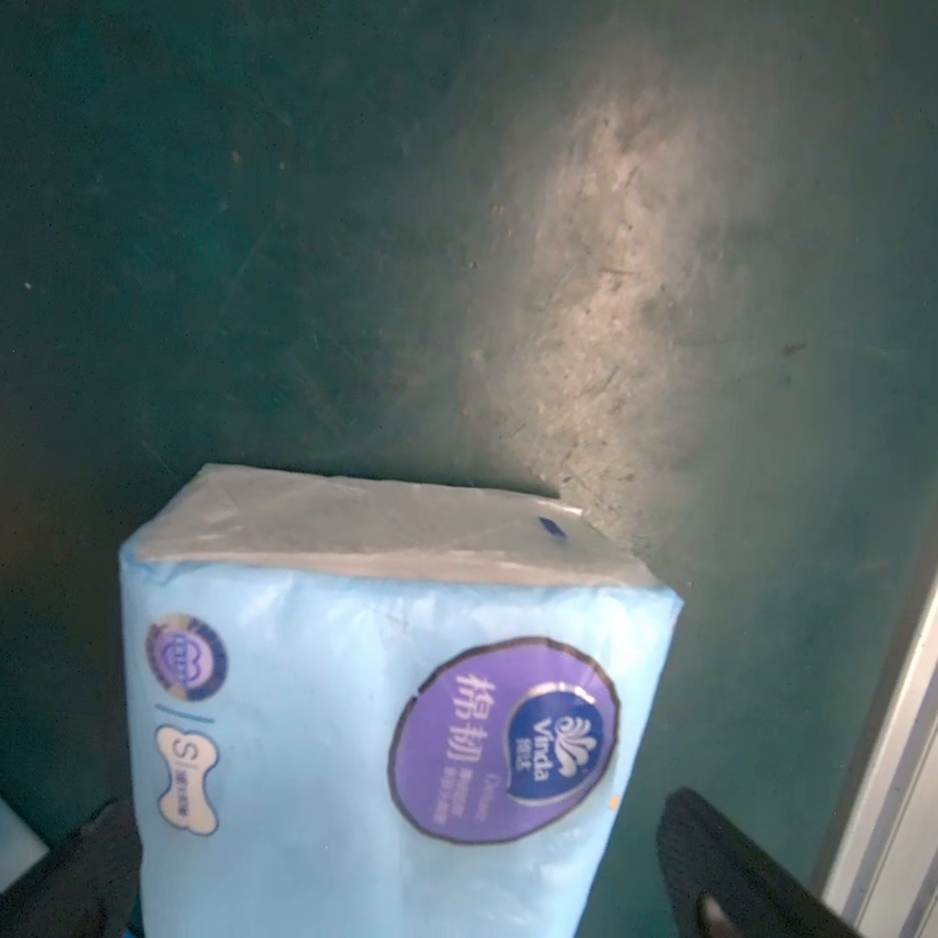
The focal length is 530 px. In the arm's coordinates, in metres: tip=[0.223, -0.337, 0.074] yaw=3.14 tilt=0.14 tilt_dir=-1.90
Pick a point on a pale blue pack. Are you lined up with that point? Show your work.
Pale blue pack: pixel (396, 653)
Going straight down, the gripper lands at: (396, 781)
Offset right in the image ≈ 0.000 m
Offset up in the image ≈ 0.026 m
Image right, in the arm's axes = (cos(yaw), sin(yaw)) = (cos(3.14), sin(3.14)) = (-1.000, 0.002)
Image up, in the arm's axes = (-sin(yaw), cos(yaw)) = (-0.002, -1.000)
Move = offset right · image right + offset up · image up = 0.000 · (-1.000, 0.002) + 0.026 · (-0.002, -1.000) = (0.000, -0.026) m
Goal = tip + move = (0.223, -0.337) + (0.000, -0.026) = (0.223, -0.363) m
Distance to move = √(0.000² + (-0.026)²) = 0.026 m
Lined up (within 0.02 m)? 0.026 ≥ 0.02, so no
